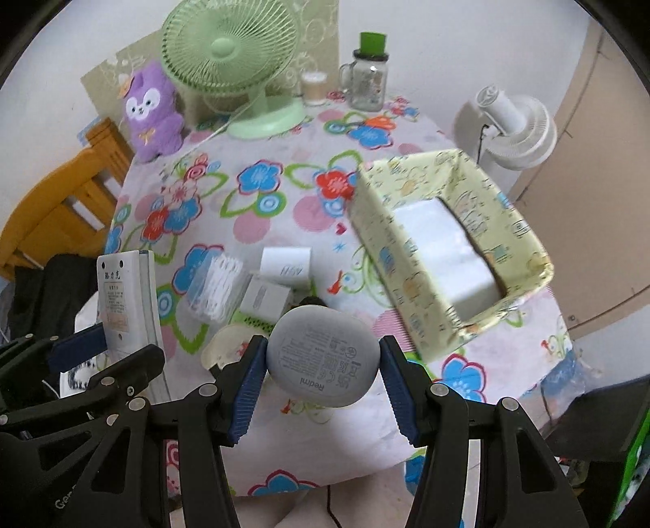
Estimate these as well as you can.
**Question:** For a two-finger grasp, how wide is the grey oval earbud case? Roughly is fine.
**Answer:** 5cm

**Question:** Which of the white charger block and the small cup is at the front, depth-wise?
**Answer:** The white charger block

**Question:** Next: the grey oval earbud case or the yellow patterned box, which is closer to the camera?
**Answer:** The grey oval earbud case

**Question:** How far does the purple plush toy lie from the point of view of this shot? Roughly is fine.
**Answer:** 33cm

